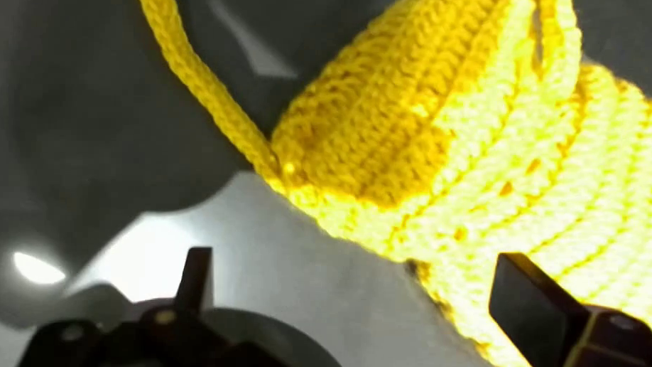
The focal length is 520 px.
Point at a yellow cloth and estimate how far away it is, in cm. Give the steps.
Location: (465, 148)
Opposite edges: (318, 224), (571, 4)
Span in the image = √((571 - 318)² + (224 - 4)²) = 335 px
True span ≈ 12.2 cm
Depth = focal length · true span / span in the image = 520 · 12.2 / 335 = 18.9 cm
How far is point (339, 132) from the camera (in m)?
0.202
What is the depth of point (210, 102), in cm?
21.5
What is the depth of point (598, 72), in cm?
20.9
